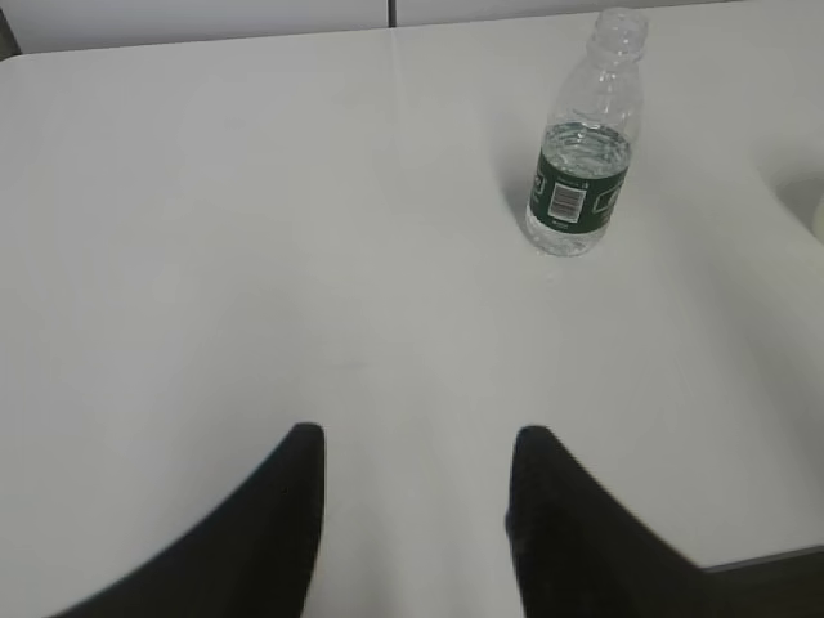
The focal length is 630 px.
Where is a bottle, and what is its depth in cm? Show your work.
Location: (594, 125)
Endpoints: (550, 119), (632, 143)
Size in pixels = sqrt((632 - 550)**2 + (143 - 119)**2) = 85 px
Actual size ~ 5.0 cm
Distance from the camera = focal length * actual size / size in pixels = 630 * 5.0 / 85 = 37.1 cm
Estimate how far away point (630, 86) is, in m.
0.365
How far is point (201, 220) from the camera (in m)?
0.487
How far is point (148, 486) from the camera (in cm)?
34.8
